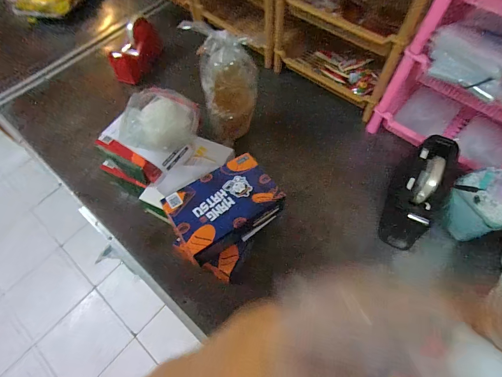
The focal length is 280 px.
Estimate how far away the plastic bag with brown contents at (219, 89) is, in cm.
54.4
